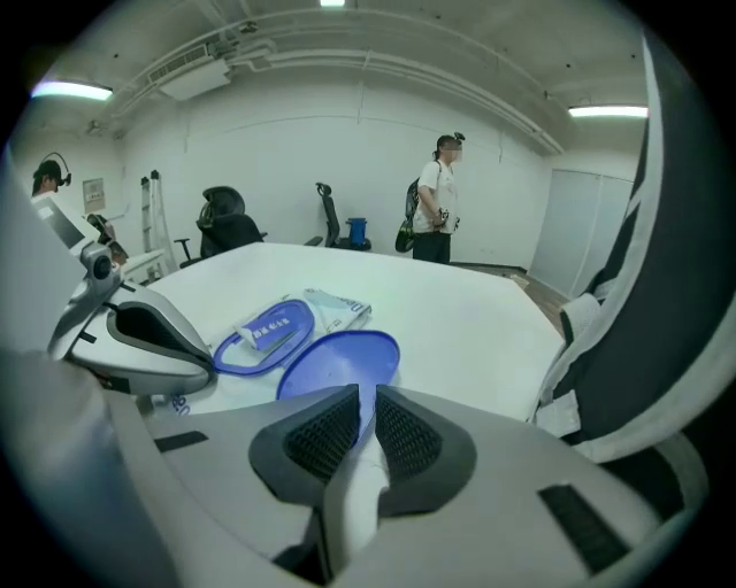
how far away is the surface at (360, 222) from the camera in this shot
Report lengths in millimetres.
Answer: 1861 millimetres
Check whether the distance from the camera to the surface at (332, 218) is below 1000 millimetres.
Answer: No
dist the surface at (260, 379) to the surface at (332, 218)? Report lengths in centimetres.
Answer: 224.3 centimetres
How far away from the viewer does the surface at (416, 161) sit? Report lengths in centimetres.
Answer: 209.4 centimetres
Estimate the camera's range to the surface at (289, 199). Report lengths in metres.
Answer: 2.067 metres
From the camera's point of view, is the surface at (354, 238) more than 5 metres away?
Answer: No
